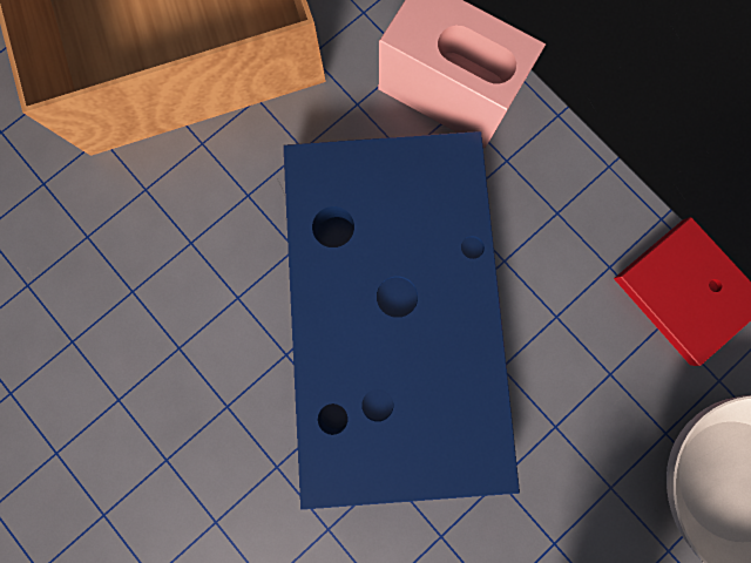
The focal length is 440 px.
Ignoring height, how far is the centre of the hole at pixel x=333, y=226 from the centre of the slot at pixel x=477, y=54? 116 mm.
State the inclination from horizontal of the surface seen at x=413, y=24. 0 deg.
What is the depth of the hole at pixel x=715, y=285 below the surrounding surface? 3 mm.
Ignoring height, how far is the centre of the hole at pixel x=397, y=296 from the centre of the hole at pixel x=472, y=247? 49 mm.
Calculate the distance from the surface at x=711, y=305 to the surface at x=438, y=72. 204 mm.
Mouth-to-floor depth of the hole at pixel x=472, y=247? 3 mm.
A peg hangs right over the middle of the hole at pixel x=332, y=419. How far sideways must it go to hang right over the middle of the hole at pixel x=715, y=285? 231 mm.
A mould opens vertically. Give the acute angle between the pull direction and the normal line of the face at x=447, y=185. 0 deg.
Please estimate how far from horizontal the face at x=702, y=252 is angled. 0 deg.
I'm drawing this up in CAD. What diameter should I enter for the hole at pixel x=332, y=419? 16 mm.
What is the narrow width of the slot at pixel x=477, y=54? 22 mm.
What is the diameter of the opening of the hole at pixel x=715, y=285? 8 mm.
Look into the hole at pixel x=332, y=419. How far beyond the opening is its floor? 15 mm.
